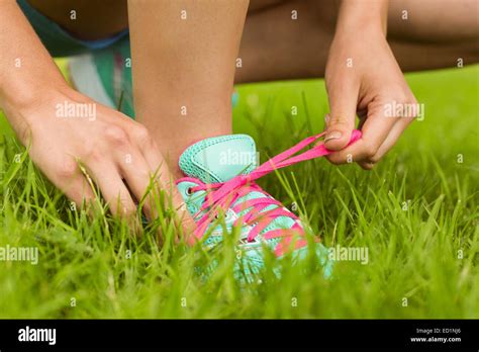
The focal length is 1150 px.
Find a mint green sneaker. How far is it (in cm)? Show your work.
Position in the image: (246, 199)
Opposite edges: (189, 147), (328, 276)
Apparent span = √((328 - 189)² + (276 - 147)²) = 190 px
Actual span ≈ 16.9 cm
Depth = focal length · actual span / apparent span = 1150 · 16.9 / 190 = 102.3 cm
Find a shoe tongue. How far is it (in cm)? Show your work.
Position in the image: (219, 158)
Opposite edges: (180, 165), (255, 152)
Apparent span = √((255 - 180)² + (165 - 152)²) = 76 px
Actual span ≈ 6.8 cm
Depth = focal length · actual span / apparent span = 1150 · 6.8 / 76 = 102.9 cm
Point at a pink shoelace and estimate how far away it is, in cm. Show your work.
Position in the image: (249, 184)
Opposite edges: (196, 235), (360, 134)
Apparent span = √((360 - 196)² + (235 - 134)²) = 193 px
Actual span ≈ 17.2 cm
Depth = focal length · actual span / apparent span = 1150 · 17.2 / 193 = 102.5 cm
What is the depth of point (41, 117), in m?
0.993
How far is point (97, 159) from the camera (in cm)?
96.7
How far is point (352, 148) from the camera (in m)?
1.047
